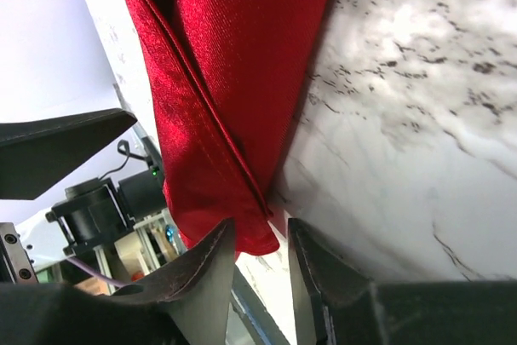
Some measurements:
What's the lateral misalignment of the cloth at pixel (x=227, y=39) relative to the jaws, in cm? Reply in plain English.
The lateral move that lines the hand up with the cloth at pixel (x=227, y=39) is 0.6 centimetres left.
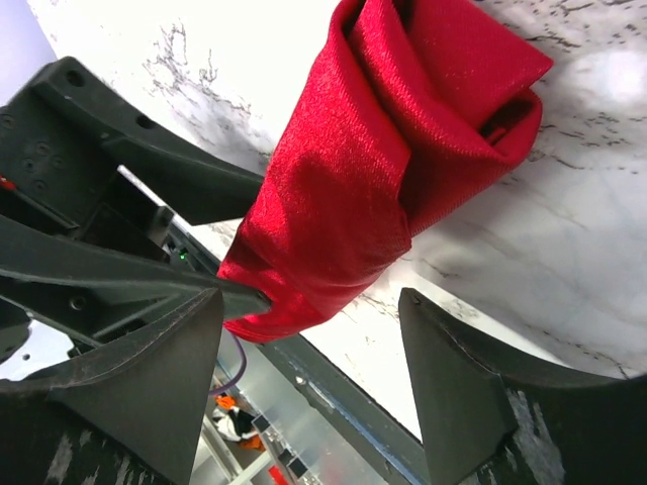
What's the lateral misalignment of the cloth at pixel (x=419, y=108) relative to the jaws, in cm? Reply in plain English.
The lateral move that lines the hand up with the cloth at pixel (x=419, y=108) is 2.3 centimetres right.
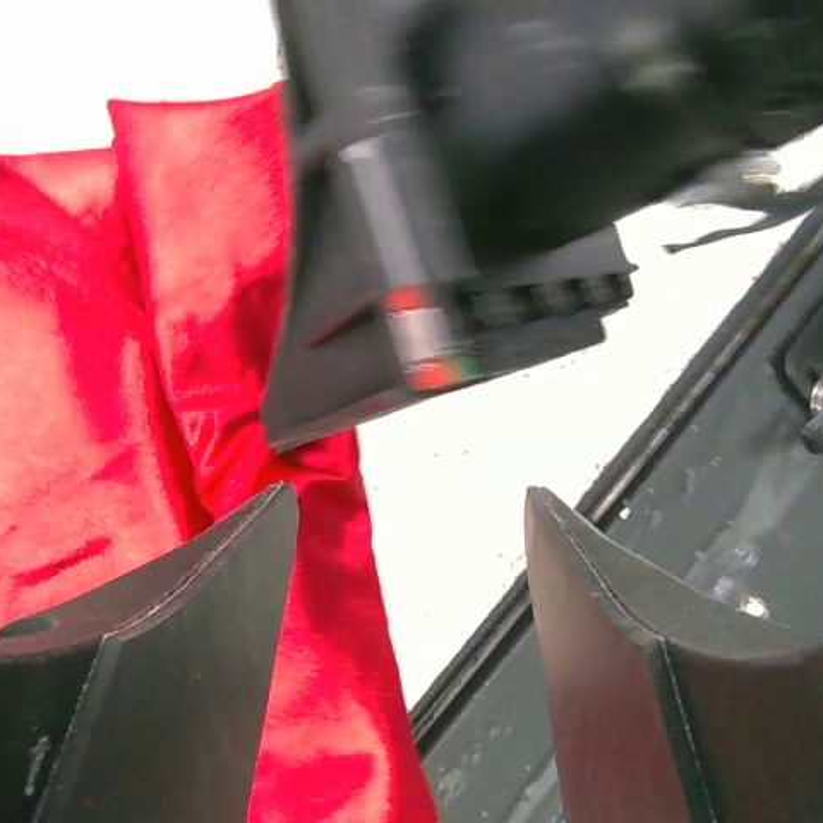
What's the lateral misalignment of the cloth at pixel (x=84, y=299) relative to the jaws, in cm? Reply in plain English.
The lateral move that lines the hand up with the cloth at pixel (x=84, y=299) is 9.2 centimetres left.
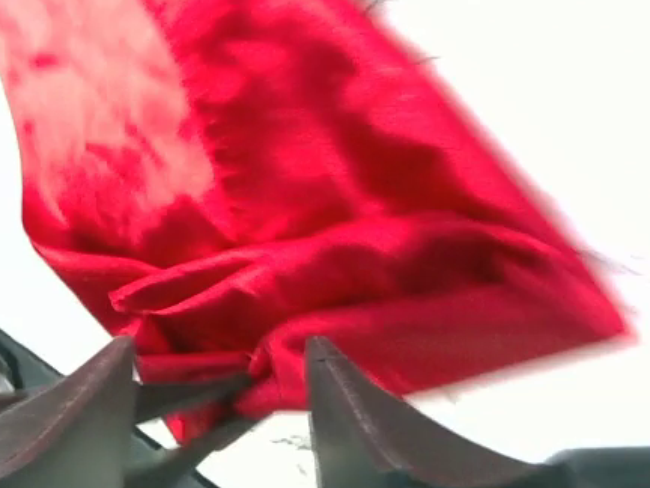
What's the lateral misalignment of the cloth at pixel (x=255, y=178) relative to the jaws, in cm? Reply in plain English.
The lateral move that lines the hand up with the cloth at pixel (x=255, y=178) is 1.1 centimetres right.
